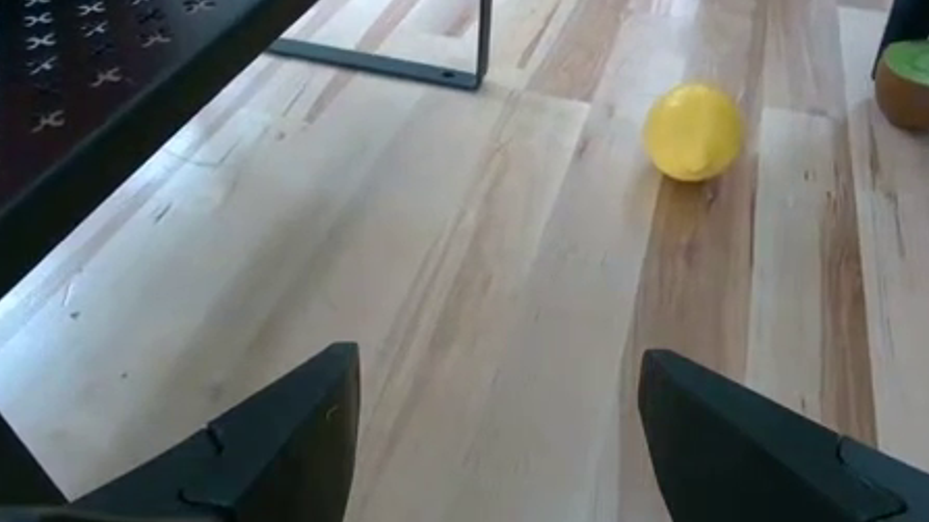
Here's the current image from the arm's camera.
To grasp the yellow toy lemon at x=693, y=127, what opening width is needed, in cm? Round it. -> around 4cm
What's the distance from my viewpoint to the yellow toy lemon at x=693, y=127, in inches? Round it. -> around 12in
